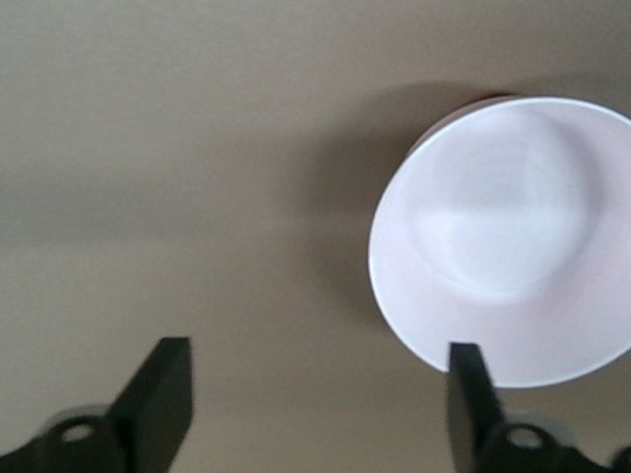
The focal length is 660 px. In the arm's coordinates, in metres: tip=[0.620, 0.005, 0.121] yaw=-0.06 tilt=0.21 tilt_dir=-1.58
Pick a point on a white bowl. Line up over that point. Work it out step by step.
White bowl: at (533, 233)
Where the gripper would land: (331, 208)
Error right in the image ~ 0.088 m
Error up in the image ~ -0.015 m
Image right, in the arm's axes = (cos(yaw), sin(yaw)) = (cos(-0.06), sin(-0.06)) = (0.998, -0.060)
Image up, in the arm's axes = (-sin(yaw), cos(yaw)) = (0.060, 0.998)
Move = error right * image right + error up * image up = 0.088 * (0.998, -0.060) + (-0.015) * (0.060, 0.998) = (0.087, -0.020) m
Target = tip + move = (0.620, 0.005) + (0.087, -0.020) = (0.707, -0.015) m
Length of the move = sqrt(0.087**2 + (-0.020)**2) = 0.089 m
Already lined up (within 0.02 m)? 0.089 >= 0.02, so no
